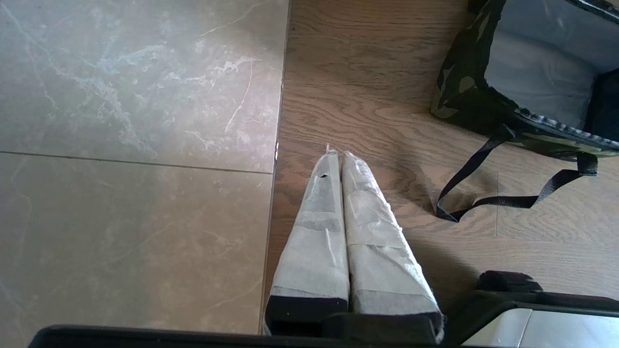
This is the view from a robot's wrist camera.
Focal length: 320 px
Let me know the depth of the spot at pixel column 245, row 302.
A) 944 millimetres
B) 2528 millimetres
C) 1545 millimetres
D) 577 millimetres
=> D
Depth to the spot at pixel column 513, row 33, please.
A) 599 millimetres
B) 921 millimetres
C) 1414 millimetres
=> A
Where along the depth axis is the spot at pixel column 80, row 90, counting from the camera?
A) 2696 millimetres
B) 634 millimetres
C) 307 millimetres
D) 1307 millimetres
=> B
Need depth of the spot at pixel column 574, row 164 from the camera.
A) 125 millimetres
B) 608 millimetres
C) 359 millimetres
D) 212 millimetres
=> B
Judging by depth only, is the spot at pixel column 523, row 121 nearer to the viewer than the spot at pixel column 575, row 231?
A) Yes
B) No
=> A
